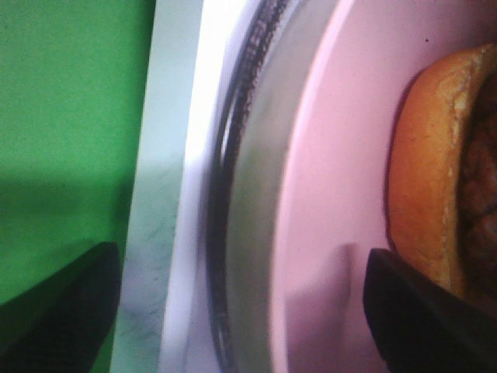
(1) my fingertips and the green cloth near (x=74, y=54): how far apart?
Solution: 9.0 centimetres
